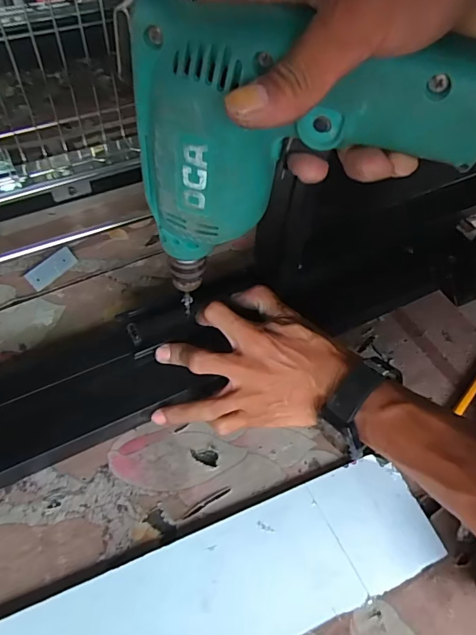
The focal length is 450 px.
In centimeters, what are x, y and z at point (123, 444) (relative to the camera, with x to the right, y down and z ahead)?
(-8.8, 9.7, 34.9)

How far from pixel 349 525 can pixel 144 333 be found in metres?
0.21

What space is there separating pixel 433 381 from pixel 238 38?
321mm

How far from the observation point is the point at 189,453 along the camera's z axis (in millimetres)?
345

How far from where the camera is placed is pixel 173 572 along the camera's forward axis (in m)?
0.30

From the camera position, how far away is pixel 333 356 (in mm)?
342

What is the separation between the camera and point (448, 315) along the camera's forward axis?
0.43 metres

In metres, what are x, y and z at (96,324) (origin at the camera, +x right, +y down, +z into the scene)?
(-0.127, 0.006, 0.407)

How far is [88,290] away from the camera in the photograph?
0.43m

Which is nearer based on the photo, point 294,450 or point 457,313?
point 294,450

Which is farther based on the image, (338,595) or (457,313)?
(457,313)

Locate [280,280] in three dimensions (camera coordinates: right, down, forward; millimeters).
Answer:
(35, -31, 381)

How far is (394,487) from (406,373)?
4.07 inches

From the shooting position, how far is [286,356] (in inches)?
13.30

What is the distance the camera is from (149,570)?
0.29 m

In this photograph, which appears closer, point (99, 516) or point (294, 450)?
point (99, 516)

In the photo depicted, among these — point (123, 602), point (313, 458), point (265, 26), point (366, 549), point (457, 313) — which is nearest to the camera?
point (265, 26)

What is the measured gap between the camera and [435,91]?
17.1 centimetres

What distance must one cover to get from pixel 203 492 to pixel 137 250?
245mm

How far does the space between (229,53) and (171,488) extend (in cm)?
27.8

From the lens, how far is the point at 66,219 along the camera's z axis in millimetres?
484

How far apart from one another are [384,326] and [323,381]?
0.12 meters

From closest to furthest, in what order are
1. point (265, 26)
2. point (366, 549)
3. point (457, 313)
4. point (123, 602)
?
point (265, 26) < point (123, 602) < point (366, 549) < point (457, 313)
